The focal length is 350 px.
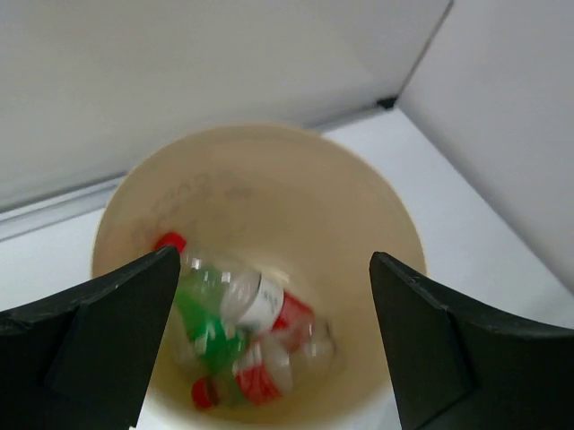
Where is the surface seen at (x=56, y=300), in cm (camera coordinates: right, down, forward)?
(-5.8, 2.1, 8.8)

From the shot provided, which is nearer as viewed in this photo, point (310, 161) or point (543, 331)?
point (543, 331)

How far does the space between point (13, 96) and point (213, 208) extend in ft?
0.749

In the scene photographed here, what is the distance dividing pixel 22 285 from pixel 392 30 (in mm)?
634

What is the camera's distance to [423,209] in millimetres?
598

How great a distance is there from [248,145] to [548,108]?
0.488 meters

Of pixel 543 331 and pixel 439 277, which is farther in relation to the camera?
pixel 439 277

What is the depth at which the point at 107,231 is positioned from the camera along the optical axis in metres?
0.233

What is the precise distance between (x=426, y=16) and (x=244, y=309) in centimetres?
55.5

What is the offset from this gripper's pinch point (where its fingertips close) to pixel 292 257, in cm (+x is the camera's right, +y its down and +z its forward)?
(1.3, 3.0, 26.9)

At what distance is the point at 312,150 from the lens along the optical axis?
1.012ft

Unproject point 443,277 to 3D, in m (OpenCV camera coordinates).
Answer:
(0.240, 0.090, 0.538)

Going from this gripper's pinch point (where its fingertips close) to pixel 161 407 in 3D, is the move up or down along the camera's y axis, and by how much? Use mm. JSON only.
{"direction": "down", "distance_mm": 85}

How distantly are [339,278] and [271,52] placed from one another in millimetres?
313

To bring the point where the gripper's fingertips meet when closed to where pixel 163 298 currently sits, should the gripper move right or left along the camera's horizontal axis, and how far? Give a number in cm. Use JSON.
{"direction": "left", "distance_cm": 4.1}

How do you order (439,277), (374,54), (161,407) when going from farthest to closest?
1. (374,54)
2. (439,277)
3. (161,407)

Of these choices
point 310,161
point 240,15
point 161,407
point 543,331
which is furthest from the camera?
point 240,15

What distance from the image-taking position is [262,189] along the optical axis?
35.7cm

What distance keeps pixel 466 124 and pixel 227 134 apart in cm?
53.2

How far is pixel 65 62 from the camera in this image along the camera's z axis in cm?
34.6

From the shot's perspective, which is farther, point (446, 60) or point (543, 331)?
point (446, 60)

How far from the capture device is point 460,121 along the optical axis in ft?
2.156

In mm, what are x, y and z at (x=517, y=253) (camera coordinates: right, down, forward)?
(393, 59, 593)

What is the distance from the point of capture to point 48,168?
44.5 cm

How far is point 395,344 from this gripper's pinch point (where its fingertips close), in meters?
0.060

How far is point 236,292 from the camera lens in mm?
353

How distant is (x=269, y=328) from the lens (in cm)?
35.1
